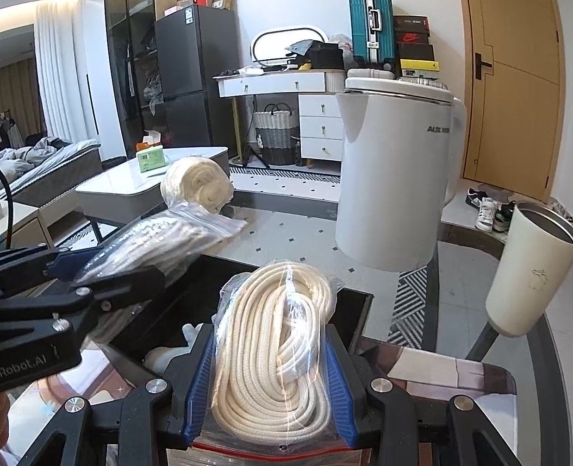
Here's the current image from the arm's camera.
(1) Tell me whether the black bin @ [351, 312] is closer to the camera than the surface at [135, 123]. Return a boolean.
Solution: True
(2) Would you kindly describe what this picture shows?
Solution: Black gripper fingers hold a clear bag of pale, coiled strands over a dark open box on a table, with another gripper at the left and a furnished room behind.
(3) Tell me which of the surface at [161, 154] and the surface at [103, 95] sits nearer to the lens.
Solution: The surface at [161, 154], I think.
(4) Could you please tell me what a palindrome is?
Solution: A palindrome is a word or phrase that reads the same forwards and backwards, such as "level".
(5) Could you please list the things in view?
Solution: In view are black grippers, clear bags of pale coiled strands, a dark box, a white kettle-like jug, a cream cup, a fridge, a white desk with drawers, a basket, shoes, a bed and a wooden door.
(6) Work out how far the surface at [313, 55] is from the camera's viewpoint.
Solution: Somewhere near 1.66 m.
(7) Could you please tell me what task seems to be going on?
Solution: Handling bagged dried noodles.
